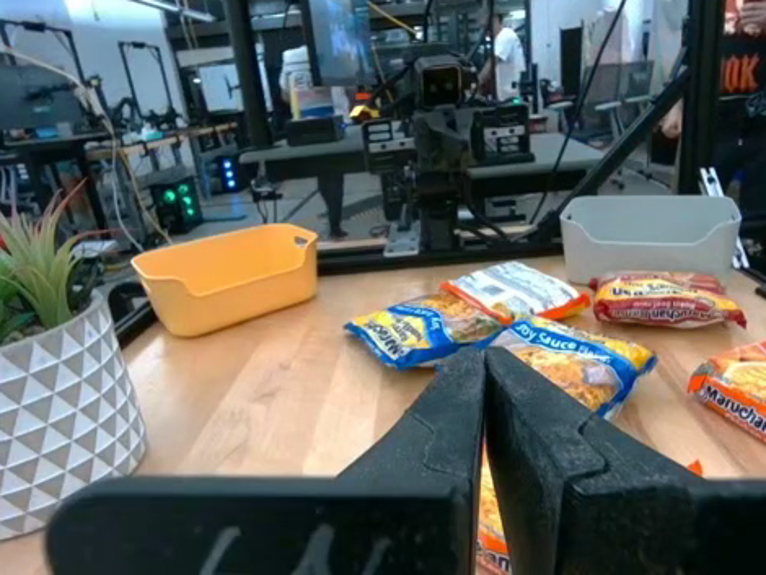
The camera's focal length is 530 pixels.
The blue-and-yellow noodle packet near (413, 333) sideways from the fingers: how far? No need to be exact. About 0.03 m left, I think.
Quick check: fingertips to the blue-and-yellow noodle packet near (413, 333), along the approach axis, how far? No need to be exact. About 0.34 m.
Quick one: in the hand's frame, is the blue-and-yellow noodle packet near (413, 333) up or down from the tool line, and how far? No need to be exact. You'd move 0.15 m down.
